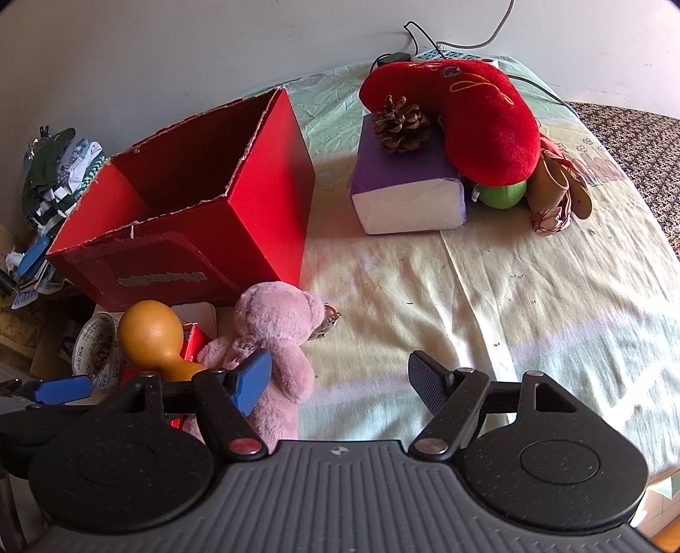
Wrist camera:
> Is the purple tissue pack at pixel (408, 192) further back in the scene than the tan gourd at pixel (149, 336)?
yes
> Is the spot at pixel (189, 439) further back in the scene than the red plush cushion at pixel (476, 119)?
no
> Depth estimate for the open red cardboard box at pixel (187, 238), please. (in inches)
8.3 in
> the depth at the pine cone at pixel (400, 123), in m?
0.231 m
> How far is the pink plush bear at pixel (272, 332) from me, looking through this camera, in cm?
21.7 cm
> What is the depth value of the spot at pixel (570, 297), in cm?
21.6 cm
